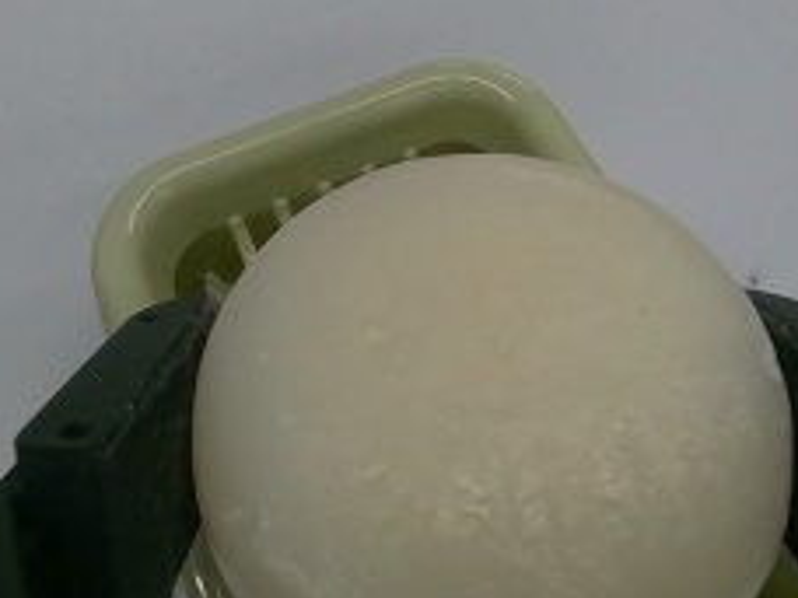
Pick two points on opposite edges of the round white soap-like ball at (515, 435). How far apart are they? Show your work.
Physical size ≈ 5.9 cm
Opposite edges: (197, 435), (789, 435)
Size in pixels = 789 - 197 = 592 px
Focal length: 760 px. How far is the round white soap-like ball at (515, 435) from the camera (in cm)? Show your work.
Depth = focal length × physical size / size in pixels = 760 × 5.9 / 592 = 7.6 cm
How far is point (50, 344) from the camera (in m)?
0.152
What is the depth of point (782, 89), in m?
0.175
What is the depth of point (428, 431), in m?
0.071
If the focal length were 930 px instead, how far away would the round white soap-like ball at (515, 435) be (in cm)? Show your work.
Depth = focal length × physical size / size in pixels = 930 × 5.9 / 592 = 9.3 cm
